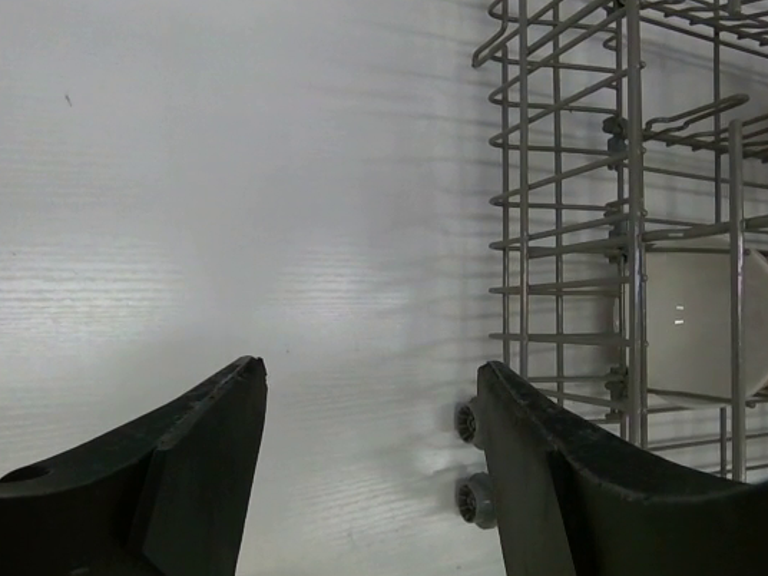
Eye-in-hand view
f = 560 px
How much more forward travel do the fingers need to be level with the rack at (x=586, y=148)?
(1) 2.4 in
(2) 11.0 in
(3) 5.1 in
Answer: (2)
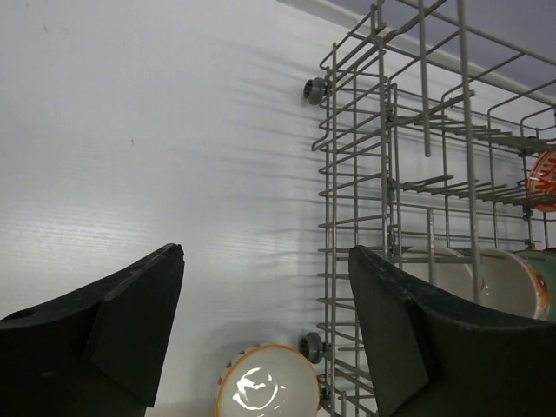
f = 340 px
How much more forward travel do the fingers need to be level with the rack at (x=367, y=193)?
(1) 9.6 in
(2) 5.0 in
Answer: (1)
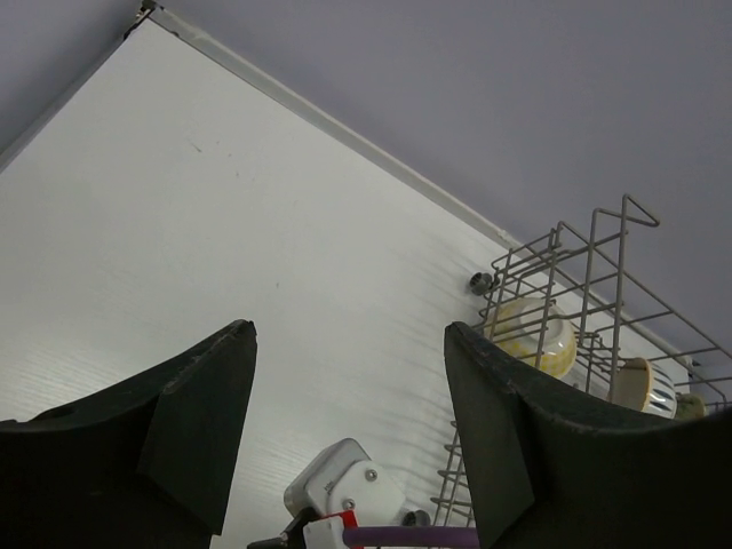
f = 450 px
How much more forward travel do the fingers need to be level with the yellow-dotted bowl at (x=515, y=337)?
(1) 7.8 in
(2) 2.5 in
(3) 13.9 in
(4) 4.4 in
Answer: (1)
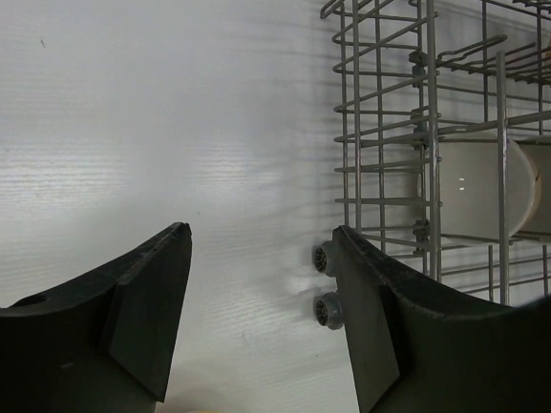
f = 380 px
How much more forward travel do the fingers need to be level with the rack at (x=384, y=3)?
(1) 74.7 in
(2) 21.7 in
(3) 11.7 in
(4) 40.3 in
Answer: (3)
